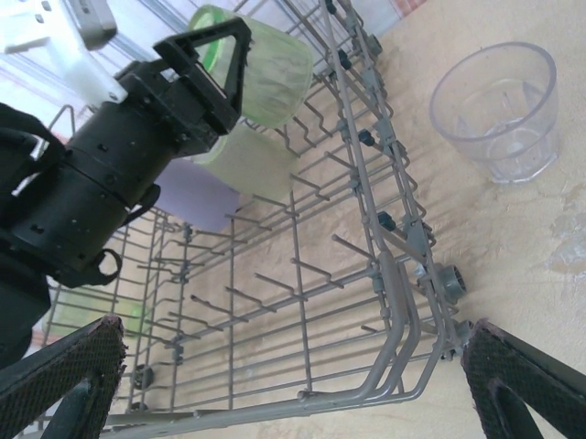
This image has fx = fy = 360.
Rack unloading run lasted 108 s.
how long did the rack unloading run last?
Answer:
The run lasted 108 s.
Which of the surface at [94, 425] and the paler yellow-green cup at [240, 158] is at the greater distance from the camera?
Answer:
It would be the paler yellow-green cup at [240, 158].
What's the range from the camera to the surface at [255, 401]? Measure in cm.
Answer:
The depth is 40.3 centimetres.
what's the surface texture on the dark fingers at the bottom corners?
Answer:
They have fine ridges running along them.
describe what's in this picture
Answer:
A black robotic gripper is at a translucent green cup over a grey wire dish rack holding other pastel cups, with a clear cup on the beige surface to the right.
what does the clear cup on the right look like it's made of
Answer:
clear plastic or glass
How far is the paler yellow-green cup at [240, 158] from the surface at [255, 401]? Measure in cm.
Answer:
My estimate is 27.0 centimetres.
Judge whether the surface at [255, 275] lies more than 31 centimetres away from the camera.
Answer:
Yes
